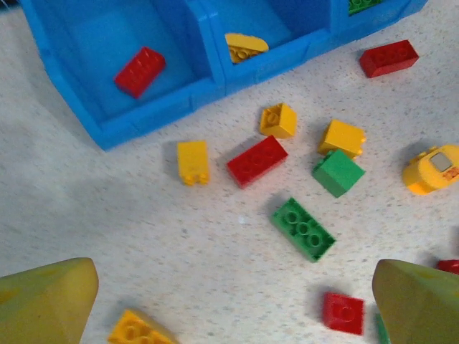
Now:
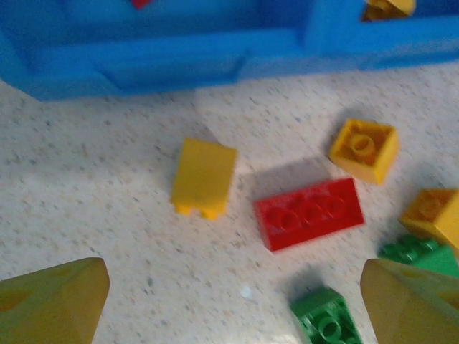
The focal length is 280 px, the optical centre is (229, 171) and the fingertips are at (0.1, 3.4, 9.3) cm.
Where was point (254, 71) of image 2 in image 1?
[200, 102]
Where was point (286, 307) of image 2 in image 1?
[268, 221]
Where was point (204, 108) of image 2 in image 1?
[185, 133]
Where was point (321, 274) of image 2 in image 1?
[283, 197]
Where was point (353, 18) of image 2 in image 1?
[229, 63]
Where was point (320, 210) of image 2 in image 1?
[261, 156]
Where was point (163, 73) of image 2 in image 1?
[157, 116]
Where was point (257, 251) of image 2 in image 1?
[240, 196]
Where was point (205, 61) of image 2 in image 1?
[174, 104]
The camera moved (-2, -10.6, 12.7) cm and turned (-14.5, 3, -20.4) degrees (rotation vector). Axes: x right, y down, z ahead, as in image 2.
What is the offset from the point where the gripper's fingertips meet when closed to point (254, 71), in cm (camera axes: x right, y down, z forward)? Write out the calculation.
In image 1: (200, 102)
Lens distortion: small
Corrected for the turn = (200, 102) rotated by (14.5, -3, 20.4) degrees = (224, 11)
Disparity in y = 11 - 71 = -60 px
Pixels from centre = 11 - 171 = -160 px
Depth = (focal length * move down - pixels from centre * move ahead) / disparity = (280 * (-10.6) - (-160) * 12.7) / (-60) = (-2968 - (-2032)) / (-60) = -936 / (-60) = 15.6 cm
Right of the camera = (x - centre x) * depth / focal length = (254 - 229) * 15.6 / 280 = 1.4 cm
Down from the camera = (y - centre y) * depth / focal length = (71 - 171) * 15.6 / 280 = -5.6 cm
From the fingertips = (right, down, depth) - fingertips = (1.4, -5.6, 15.6) - (0.1, 3.4, 9.3) = (1.3, -9.0, 6.3) cm
Would closing now pinch that exact spot? no
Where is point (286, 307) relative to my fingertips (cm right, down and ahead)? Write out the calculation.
In image 1: (268, 221)
Lens distortion: small
Corrected for the turn = (268, 221) rotated by (14.5, -3, 20.4) degrees = (246, 159)
Disparity in y = 159 - 307 = -148 px
Pixels from centre = 159 - 171 = -12 px
Depth = (focal length * move down - pixels from centre * move ahead) / disparity = (280 * (-10.6) - (-12) * 12.7) / (-148) = (-2968 - (-152.4)) / (-148) = -2815.6 / (-148) = 19.0 cm
Right of the camera = (x - centre x) * depth / focal length = (286 - 229) * 19.0 / 280 = 3.9 cm
Down from the camera = (y - centre y) * depth / focal length = (307 - 171) * 19.0 / 280 = 9.2 cm
From the fingertips = (right, down, depth) - fingertips = (3.9, 9.2, 19.0) - (0.1, 3.4, 9.3) = (3.8, 5.8, 9.7) cm
Would closing now pinch that exact spot? no
